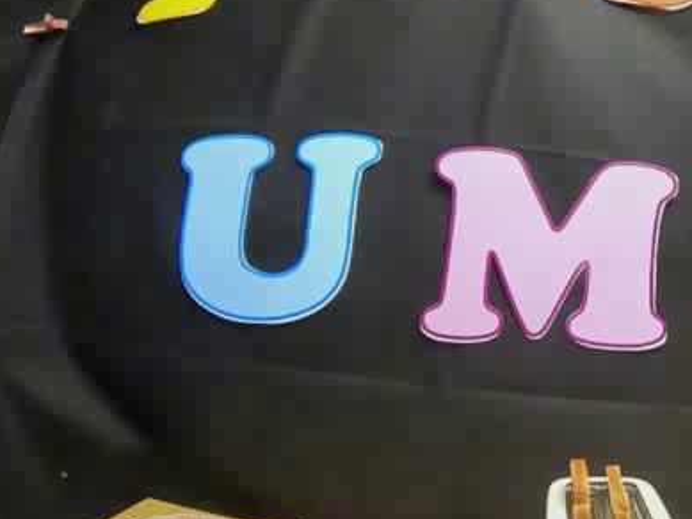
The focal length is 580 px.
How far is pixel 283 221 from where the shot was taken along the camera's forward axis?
843mm

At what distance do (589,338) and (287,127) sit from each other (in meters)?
0.564

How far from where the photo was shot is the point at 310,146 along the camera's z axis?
84.8cm

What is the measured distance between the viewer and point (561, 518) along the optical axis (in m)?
0.449

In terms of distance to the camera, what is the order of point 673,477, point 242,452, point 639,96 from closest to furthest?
1. point 673,477
2. point 639,96
3. point 242,452

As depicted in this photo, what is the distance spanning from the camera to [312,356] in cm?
80.9

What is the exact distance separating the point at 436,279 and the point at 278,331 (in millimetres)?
242

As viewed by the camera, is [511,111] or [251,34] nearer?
[511,111]

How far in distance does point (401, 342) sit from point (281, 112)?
430 mm

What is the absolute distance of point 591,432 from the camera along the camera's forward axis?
0.684 meters

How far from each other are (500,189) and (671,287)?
0.912 feet

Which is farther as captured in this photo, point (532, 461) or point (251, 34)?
point (251, 34)

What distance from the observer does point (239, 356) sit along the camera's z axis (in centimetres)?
84.5

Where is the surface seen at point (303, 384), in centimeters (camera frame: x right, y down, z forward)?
(-6.7, 19.2, 80.9)

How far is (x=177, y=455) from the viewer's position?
88.0cm

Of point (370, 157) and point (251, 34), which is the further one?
point (251, 34)

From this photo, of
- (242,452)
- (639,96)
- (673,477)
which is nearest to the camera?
(673,477)

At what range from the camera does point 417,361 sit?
76.3cm

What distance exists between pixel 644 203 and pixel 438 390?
401mm

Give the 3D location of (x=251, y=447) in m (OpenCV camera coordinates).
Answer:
(-0.162, 0.297, 0.832)

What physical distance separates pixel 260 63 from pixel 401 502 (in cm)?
77.9

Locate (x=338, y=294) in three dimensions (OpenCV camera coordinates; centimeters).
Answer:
(-1.0, 5.3, 80.6)

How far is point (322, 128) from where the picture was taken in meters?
0.846
